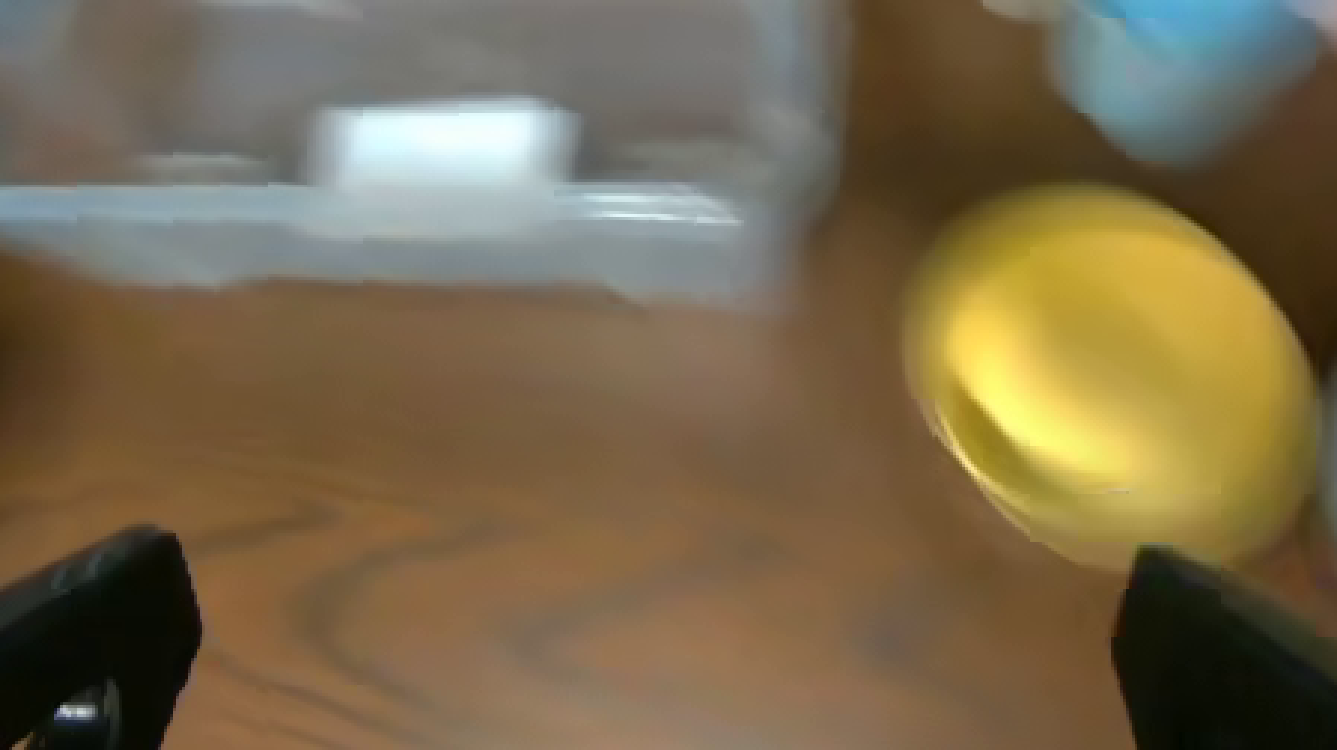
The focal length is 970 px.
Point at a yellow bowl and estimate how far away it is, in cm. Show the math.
Location: (1109, 370)
Opposite edges: (996, 500), (1234, 263)
Apparent span = sqrt((1234 - 996)**2 + (500 - 263)**2) = 336 px
Physical span ~ 11.8 cm
Distance from the camera = focal length * physical span / apparent span = 970 * 11.8 / 336 = 34.1 cm
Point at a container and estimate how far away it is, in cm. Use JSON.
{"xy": [415, 43], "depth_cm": 50.4}
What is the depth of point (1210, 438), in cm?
33.8
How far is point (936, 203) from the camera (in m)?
0.41
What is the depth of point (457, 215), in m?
0.32
